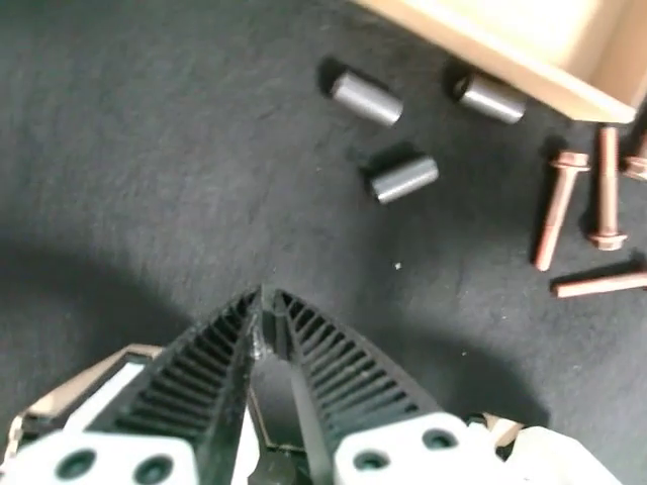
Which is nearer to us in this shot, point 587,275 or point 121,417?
point 121,417
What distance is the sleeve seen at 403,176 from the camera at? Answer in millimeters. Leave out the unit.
248
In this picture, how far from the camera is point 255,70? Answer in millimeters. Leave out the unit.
238
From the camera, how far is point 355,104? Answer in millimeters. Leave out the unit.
241
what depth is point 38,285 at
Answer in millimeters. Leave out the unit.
257
